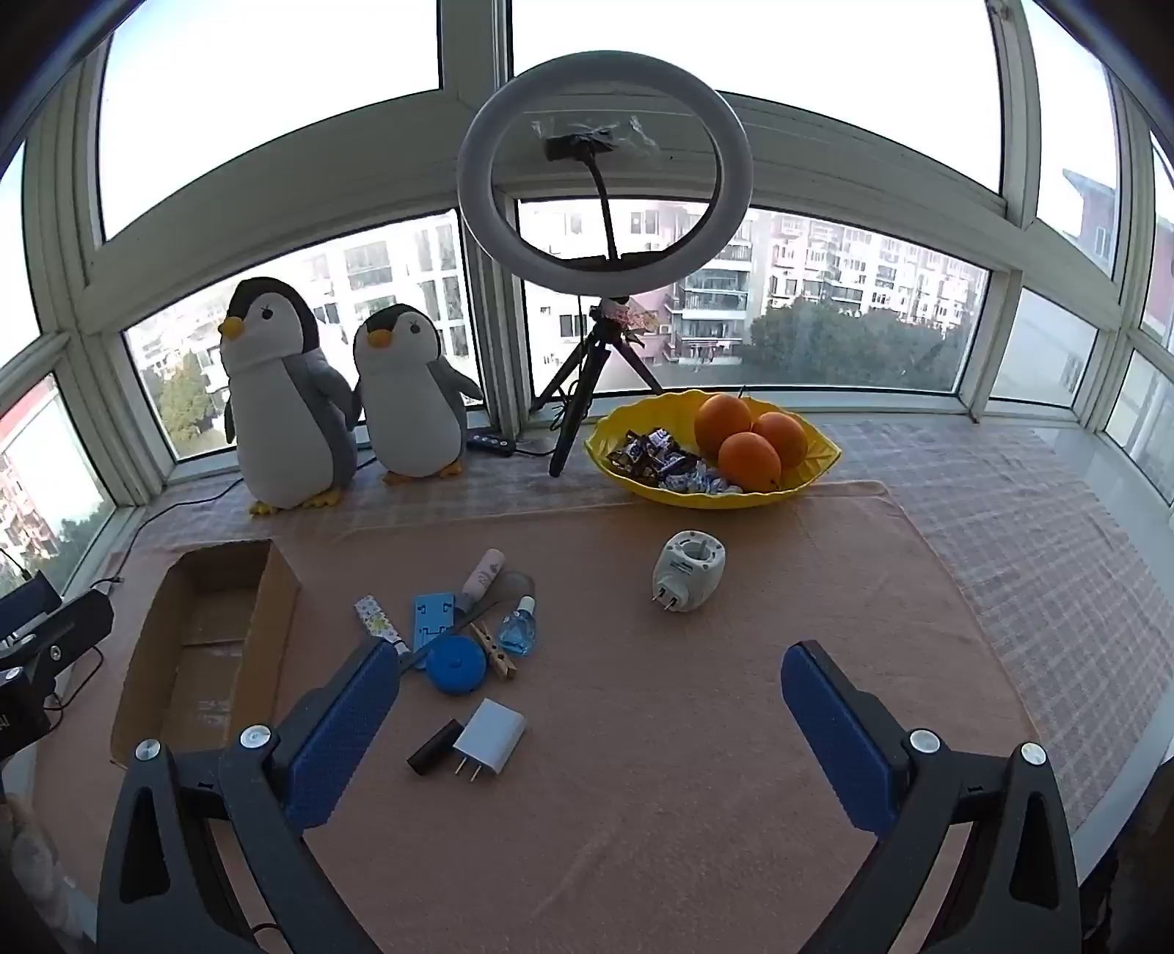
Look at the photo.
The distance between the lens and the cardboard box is 15 in.
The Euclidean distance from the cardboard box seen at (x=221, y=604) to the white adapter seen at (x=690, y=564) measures 20 in.
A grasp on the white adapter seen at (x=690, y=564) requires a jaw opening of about 2 in.
